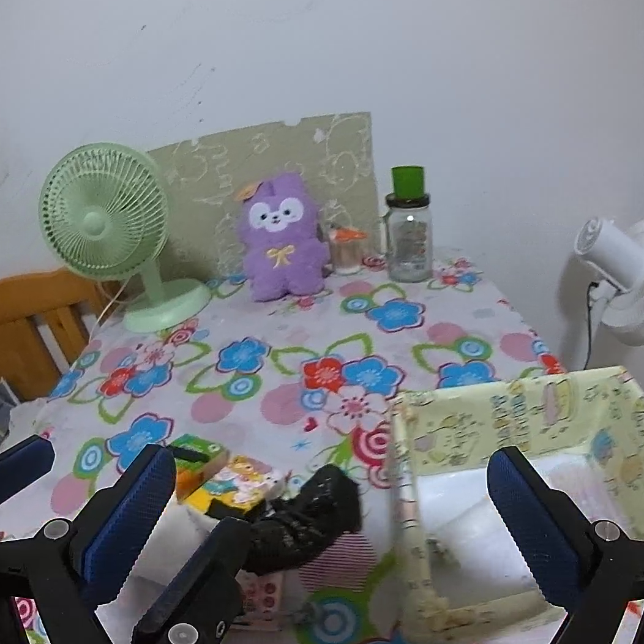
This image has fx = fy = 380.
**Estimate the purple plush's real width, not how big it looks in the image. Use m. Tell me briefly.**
About 0.122m.

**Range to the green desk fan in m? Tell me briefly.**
I'd estimate 0.422m.

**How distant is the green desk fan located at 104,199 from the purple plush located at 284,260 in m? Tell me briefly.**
Just about 0.295m.

